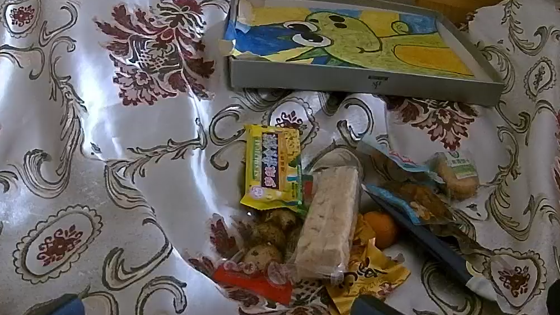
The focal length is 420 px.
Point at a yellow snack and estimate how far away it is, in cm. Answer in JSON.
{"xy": [271, 149], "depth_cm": 39.3}
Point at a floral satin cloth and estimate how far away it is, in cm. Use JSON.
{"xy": [60, 144], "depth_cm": 35.6}
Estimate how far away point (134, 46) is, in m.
0.452
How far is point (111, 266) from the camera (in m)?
0.268
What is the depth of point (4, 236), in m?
0.291
